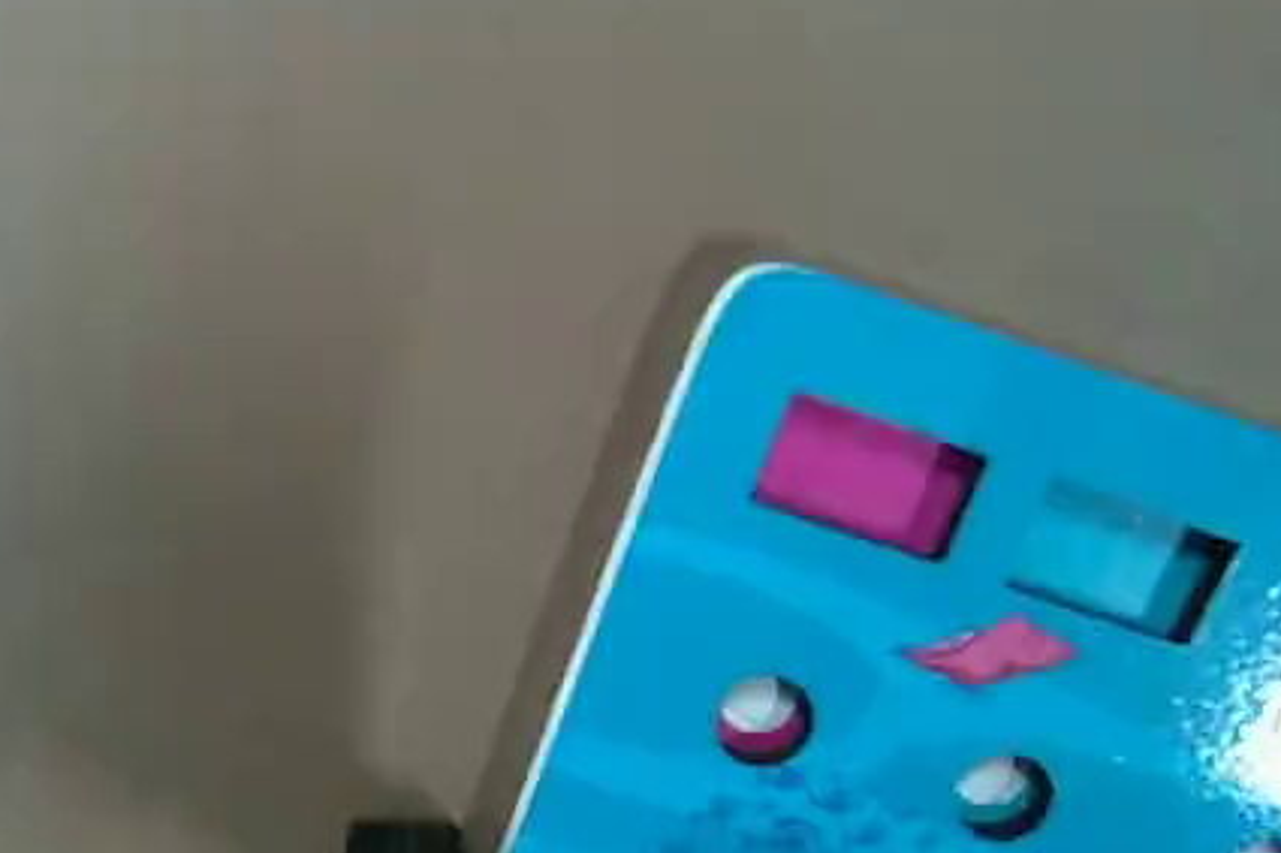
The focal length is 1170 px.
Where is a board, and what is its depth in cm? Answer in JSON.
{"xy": [993, 670], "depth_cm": 14.4}
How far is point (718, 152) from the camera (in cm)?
13.7
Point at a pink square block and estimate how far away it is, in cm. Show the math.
Pixel: (845, 468)
Edge pixels: (774, 444), (959, 508)
Apparent size = sqrt((959 - 774)**2 + (508 - 444)**2) = 196 px
Physical size ~ 2.4 cm
Distance = focal length * physical size / apparent size = 1170 * 2.4 / 196 = 14.3 cm
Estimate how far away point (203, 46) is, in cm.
13.4
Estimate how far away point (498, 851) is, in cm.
15.0
